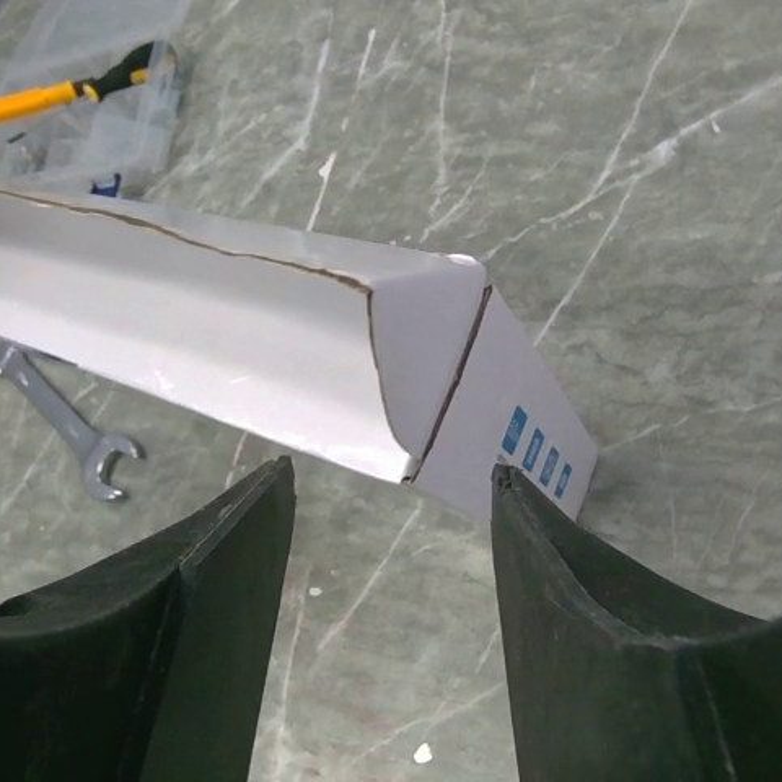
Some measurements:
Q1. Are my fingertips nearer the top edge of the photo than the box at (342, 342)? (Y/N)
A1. N

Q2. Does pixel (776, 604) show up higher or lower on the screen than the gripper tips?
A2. lower

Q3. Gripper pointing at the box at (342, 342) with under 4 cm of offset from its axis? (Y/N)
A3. Y

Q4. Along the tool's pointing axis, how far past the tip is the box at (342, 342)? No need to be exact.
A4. approx. 6 cm

